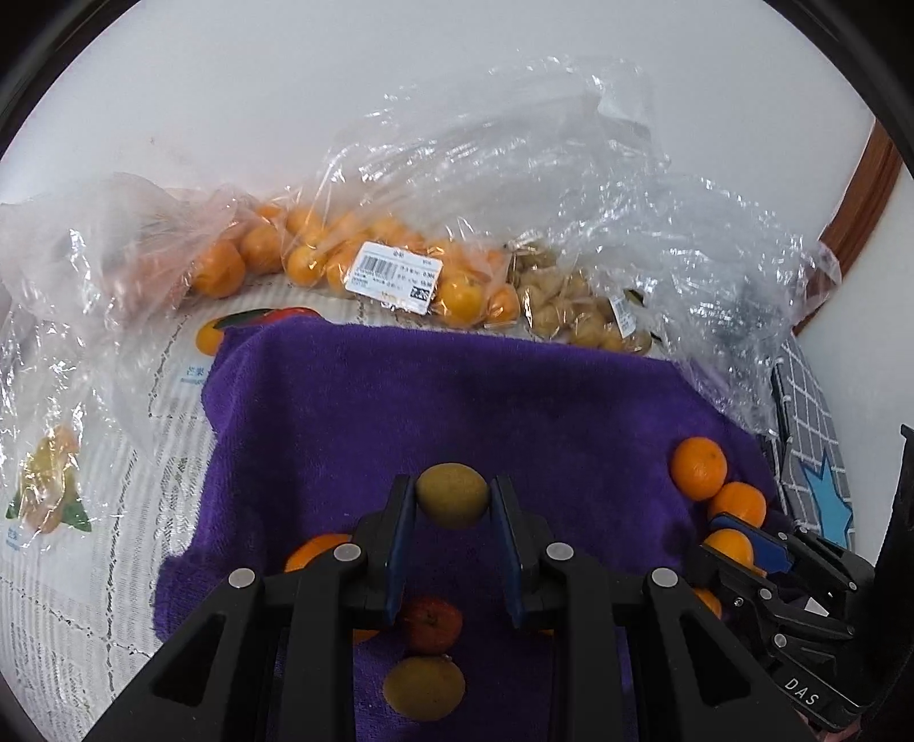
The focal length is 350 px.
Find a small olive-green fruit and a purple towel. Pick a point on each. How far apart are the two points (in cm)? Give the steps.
Small olive-green fruit: pixel (452, 495), depth: about 11.0 cm
Purple towel: pixel (486, 411), depth: about 18.8 cm
Difference across the image: about 3.0 cm
Depth difference = 18.8 - 11.0 = 7.8 cm
Distance = sqrt(difference across the image^2 + depth difference^2) = sqrt(3.0^2 + 7.8^2) = 8.4 cm
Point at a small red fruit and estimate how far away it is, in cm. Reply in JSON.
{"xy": [431, 625], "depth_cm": 10.2}
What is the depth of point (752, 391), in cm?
21.5
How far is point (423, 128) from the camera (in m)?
0.204
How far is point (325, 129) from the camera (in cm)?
20.3
